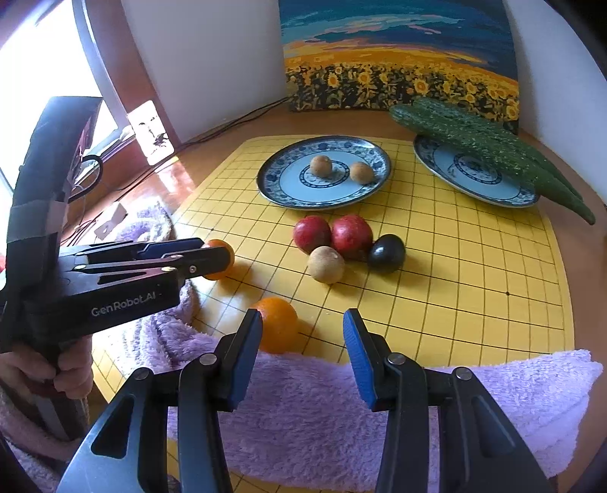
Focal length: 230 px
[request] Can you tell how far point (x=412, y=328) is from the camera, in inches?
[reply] approx. 5 in
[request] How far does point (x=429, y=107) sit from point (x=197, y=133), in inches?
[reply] approx. 21 in
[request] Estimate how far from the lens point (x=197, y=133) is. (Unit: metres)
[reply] approx. 0.50 m
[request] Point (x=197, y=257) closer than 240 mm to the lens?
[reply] yes
